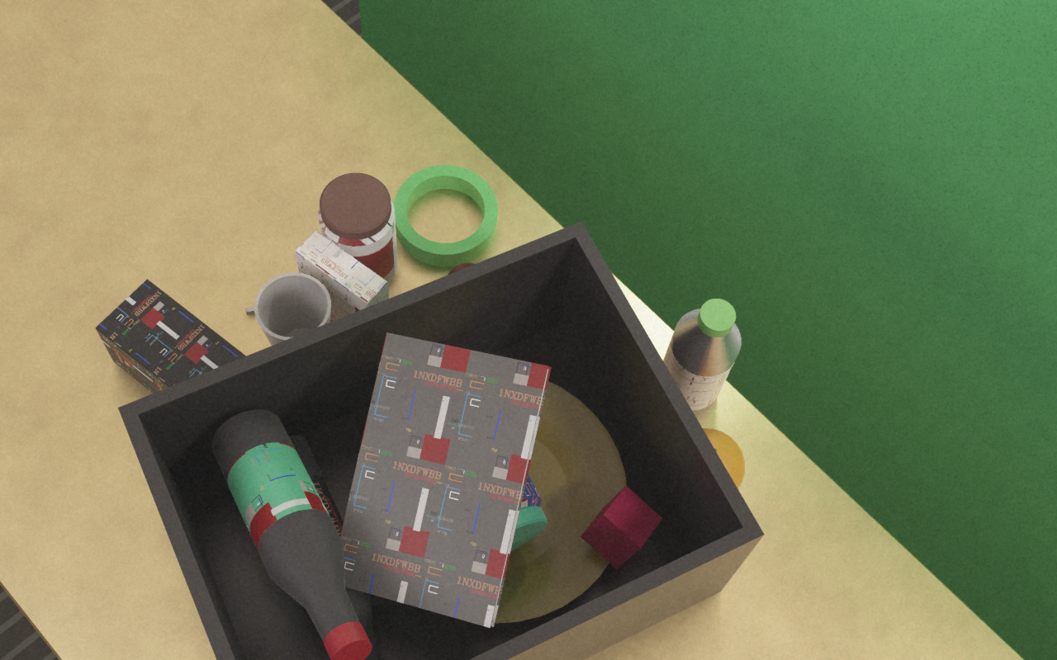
estimated depth of the bottle seen at (290, 525) - 971 mm
the jar seen at (361, 221) depth - 1135 mm
line length the bottle seen at (290, 525) to the book seen at (442, 477) - 119 mm
depth of the book seen at (442, 477) - 991 mm
the spot at pixel (23, 520) distance from the jar seen at (361, 221) - 389 mm
point-to-point distance the spot at pixel (601, 302)–the cube seen at (621, 527) - 187 mm
depth at the cube seen at (621, 527) - 1063 mm
direct distance the spot at pixel (321, 624)–the spot at pixel (187, 397) - 209 mm
